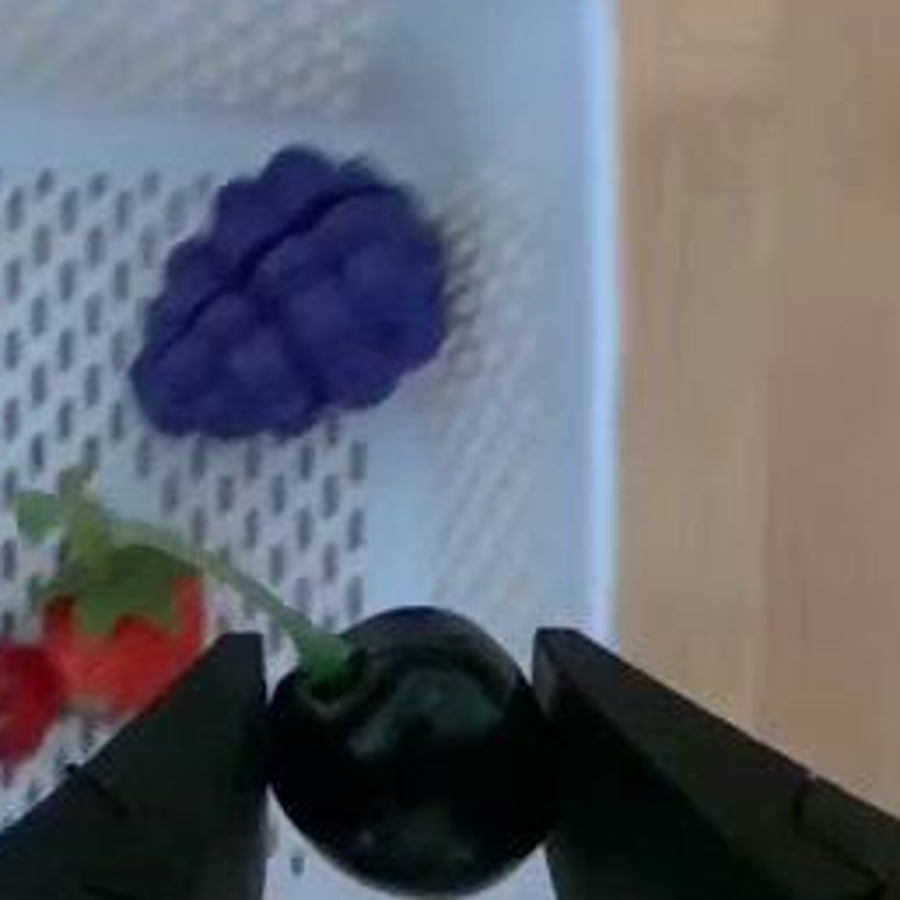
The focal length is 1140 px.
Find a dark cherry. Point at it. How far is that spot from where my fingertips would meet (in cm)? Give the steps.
Where the fingertips would meet: pixel (400, 678), depth: about 10.9 cm
Dark cherry: pixel (411, 765), depth: about 9.0 cm
Forward = object depth - fingertip depth = 9.0 - 10.9 = -1.9 cm
Right of the fingertips: about -0.1 cm
Down from the fingertips: about 0.4 cm
Total distance = sqrt(forward^2 + right^2 + down^2) = sqrt((-1.9)^2 + (-0.1)^2 + 0.4^2) = 1.9 cm
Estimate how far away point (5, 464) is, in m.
0.230
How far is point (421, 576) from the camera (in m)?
0.232
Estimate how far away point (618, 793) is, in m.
0.080
